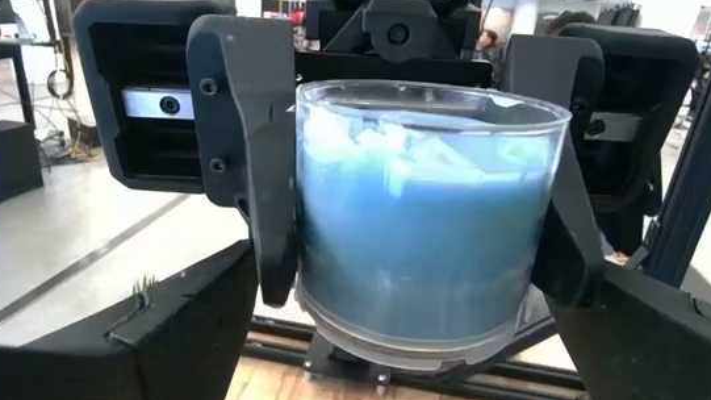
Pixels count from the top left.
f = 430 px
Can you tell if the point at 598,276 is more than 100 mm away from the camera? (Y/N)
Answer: N
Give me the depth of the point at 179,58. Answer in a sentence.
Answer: Relative to the camera, the point at 179,58 sits at a depth of 134 mm.
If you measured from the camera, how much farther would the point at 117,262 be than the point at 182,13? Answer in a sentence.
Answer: The offset in depth of the point at 117,262 relative to the point at 182,13 is 2275 mm.
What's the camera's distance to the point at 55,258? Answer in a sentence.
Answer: The estimated depth of the point at 55,258 from the camera is 2370 mm.
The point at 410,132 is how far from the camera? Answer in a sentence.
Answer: The range from the camera to the point at 410,132 is 71 mm.
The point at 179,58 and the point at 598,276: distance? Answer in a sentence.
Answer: In the real scene, the point at 179,58 and the point at 598,276 are separated by 130 mm, point to point.
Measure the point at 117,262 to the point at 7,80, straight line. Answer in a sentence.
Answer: The straight-line distance between the point at 117,262 and the point at 7,80 is 1926 mm.
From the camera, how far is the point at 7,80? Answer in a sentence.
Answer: The camera sees the point at 7,80 at a depth of 3170 mm.
